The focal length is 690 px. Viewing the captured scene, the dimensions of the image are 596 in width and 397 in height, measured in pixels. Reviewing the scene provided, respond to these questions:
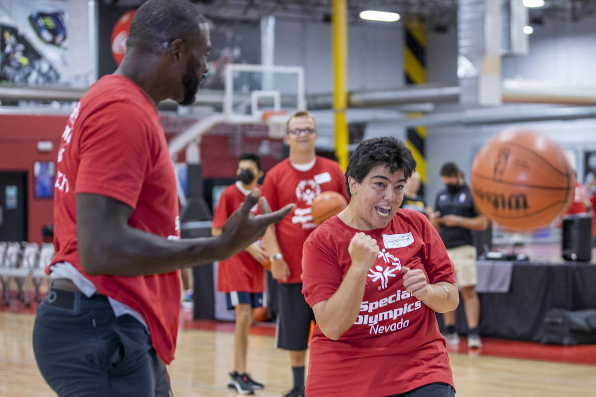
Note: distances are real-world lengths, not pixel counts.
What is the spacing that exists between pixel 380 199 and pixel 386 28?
68.3 ft

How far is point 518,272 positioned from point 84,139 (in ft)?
19.6

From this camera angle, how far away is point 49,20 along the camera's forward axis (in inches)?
635

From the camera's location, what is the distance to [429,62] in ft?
75.3

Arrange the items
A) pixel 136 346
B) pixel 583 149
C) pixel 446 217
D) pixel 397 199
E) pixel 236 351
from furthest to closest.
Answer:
1. pixel 583 149
2. pixel 446 217
3. pixel 236 351
4. pixel 397 199
5. pixel 136 346

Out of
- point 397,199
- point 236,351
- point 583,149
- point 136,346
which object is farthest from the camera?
point 583,149

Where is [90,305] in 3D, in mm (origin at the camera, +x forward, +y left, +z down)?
(1479, 445, 230)

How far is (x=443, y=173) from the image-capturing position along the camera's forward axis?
6.56 metres

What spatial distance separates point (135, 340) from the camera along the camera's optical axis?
59.1 inches

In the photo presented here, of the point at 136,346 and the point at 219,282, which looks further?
the point at 219,282

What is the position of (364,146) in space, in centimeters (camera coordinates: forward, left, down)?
(232, -22, -17)

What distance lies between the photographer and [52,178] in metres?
16.7

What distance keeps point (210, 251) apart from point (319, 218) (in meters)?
2.74

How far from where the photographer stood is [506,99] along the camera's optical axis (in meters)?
7.27

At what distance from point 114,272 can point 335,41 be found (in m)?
13.0

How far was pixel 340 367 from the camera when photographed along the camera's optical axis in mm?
2189

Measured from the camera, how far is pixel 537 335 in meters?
6.64

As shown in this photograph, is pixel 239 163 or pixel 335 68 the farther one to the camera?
pixel 335 68

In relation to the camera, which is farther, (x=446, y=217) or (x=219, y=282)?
(x=446, y=217)

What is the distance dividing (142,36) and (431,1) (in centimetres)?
1977

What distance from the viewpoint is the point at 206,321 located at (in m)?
8.03

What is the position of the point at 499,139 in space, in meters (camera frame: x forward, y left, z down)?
(5.62, -1.64, -0.48)

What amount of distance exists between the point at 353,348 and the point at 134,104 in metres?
1.13
